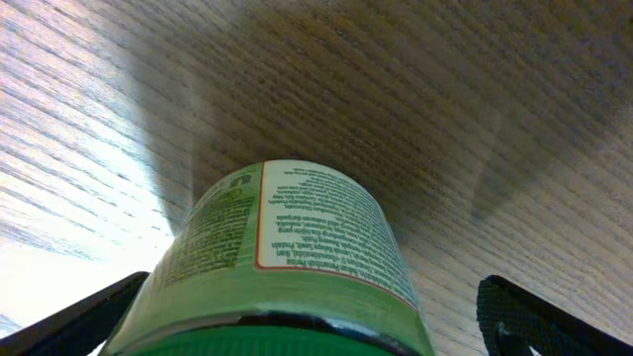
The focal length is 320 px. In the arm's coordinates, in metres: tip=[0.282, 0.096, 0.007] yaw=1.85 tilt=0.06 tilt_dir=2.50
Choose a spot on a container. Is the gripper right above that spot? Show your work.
Container: pixel (278, 281)
Going straight down, the gripper lands at: (314, 250)
Error right in the picture ≈ -0.007 m
Error up in the picture ≈ 0.032 m (measured parallel to the ground, though from here the point appears below the landing spot)
Picture right, in the arm's axes = (cos(yaw), sin(yaw)) = (cos(1.85), sin(1.85)) = (-0.276, 0.961)
Picture up, in the arm's axes = (-sin(yaw), cos(yaw)) = (-0.961, -0.276)
Move = error right * picture right + error up * picture up = -0.007 * (-0.276, 0.961) + 0.032 * (-0.961, -0.276) = (-0.029, -0.016) m
Target = tip + move = (0.282, 0.096) + (-0.029, -0.016) = (0.253, 0.080) m
Length of the move = sqrt((-0.029)^2 + (-0.016)^2) = 0.033 m
Lined up (within 0.02 m)? 0.033 >= 0.02, so no
